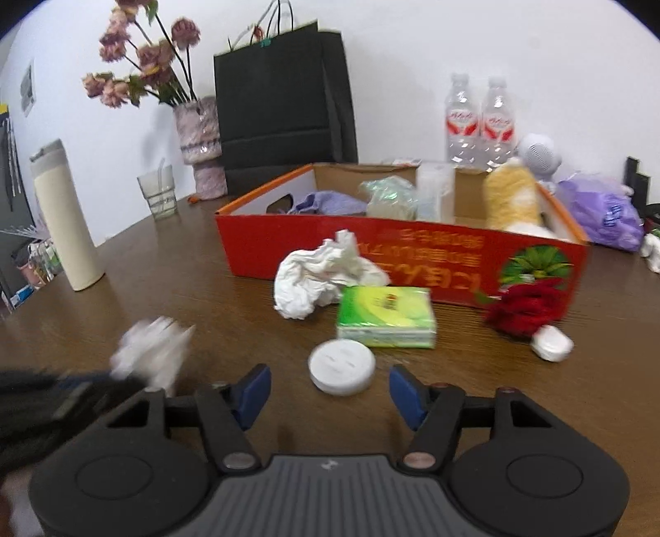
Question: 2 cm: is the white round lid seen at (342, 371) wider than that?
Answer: Yes.

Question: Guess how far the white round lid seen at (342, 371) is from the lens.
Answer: The white round lid seen at (342, 371) sits 182 mm from the camera.

